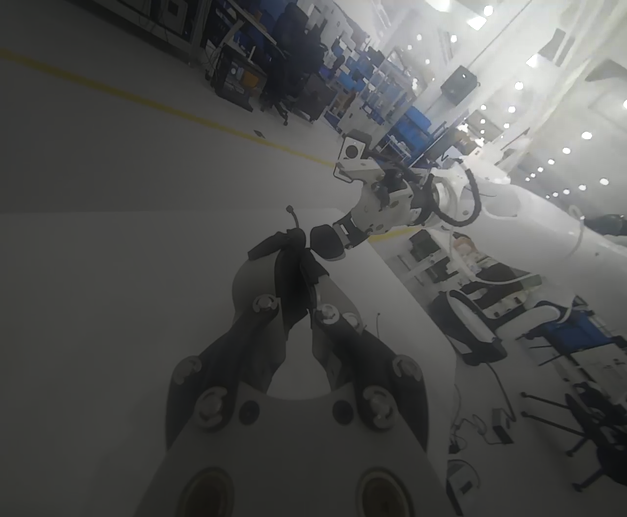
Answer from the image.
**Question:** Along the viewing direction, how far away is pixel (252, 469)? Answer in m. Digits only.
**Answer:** 0.048

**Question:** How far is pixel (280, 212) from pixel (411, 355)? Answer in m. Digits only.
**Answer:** 0.473

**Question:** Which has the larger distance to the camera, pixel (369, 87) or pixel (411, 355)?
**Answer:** pixel (369, 87)

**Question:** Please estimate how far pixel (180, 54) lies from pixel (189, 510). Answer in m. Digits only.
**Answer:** 3.562

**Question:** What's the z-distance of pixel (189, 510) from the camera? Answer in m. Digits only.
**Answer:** 0.044

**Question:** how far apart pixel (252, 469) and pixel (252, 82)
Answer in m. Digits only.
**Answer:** 3.350

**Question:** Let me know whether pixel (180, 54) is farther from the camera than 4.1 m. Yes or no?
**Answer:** No.

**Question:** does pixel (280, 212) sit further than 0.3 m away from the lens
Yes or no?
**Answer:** Yes.

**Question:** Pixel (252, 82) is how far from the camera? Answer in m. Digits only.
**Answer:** 2.585

